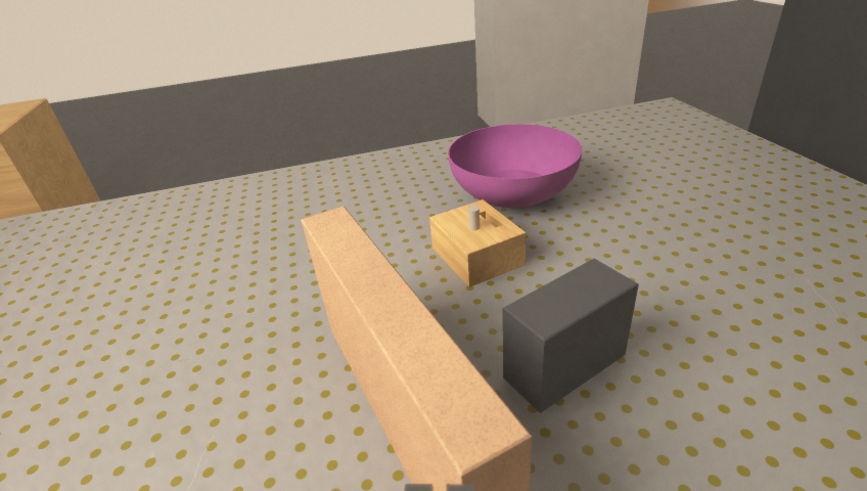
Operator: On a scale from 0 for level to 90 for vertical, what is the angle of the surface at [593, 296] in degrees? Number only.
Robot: 0
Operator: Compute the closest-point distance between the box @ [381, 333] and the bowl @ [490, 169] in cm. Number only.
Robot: 14.3
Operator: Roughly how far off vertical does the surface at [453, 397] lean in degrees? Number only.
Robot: 90
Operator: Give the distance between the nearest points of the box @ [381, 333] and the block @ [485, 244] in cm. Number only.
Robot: 7.7
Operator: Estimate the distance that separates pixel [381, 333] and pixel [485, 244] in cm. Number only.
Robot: 16.8
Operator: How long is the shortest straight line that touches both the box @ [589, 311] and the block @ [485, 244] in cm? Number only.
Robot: 7.7
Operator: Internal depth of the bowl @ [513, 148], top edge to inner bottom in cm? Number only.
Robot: 4.0
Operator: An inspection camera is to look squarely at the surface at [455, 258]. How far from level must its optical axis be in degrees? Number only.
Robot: 0
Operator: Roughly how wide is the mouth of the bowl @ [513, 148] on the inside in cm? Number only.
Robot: 11.8
